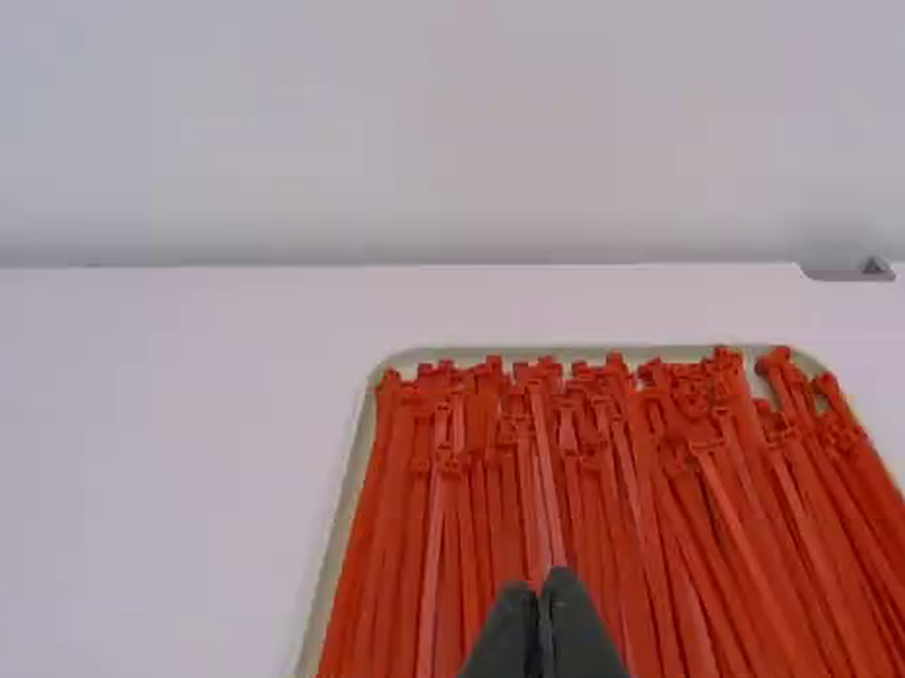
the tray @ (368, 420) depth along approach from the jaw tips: 27 cm
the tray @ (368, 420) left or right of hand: Left
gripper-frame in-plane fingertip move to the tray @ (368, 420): 9 cm left, 14 cm down
